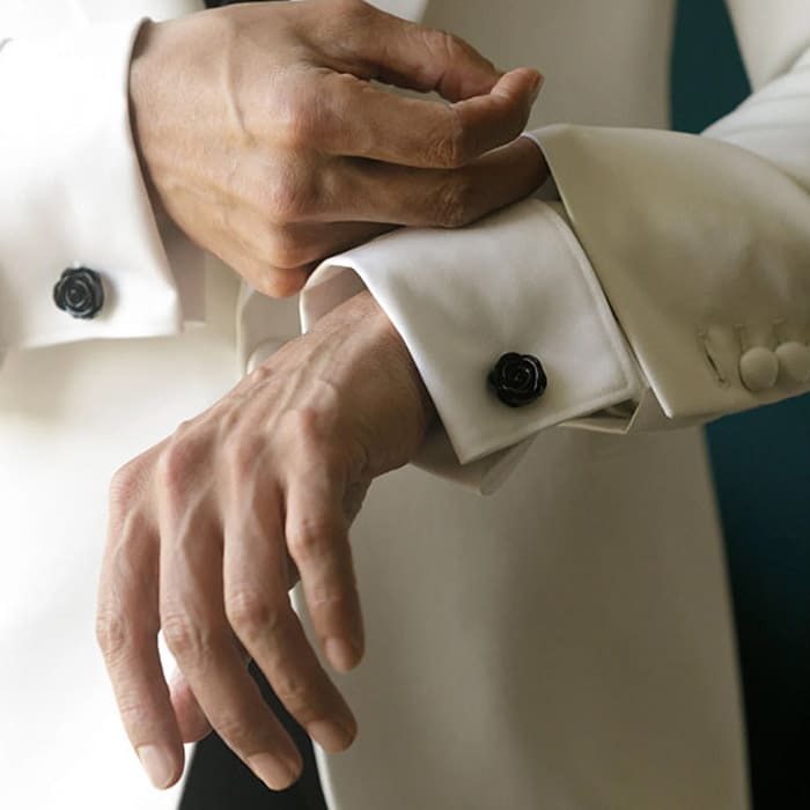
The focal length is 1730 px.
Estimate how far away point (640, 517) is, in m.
0.637
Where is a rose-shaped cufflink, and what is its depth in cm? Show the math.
Pixel: (517, 380)
Edge pixels: (487, 378), (547, 380)
Size in pixels = sqrt((547 - 487)**2 + (380 - 378)**2) = 60 px
Real size ~ 1.7 cm
Distance from the camera = focal length * real size / size in pixels = 1730 * 1.7 / 60 = 49.0 cm
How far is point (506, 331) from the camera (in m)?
0.493
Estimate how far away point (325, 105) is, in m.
0.483
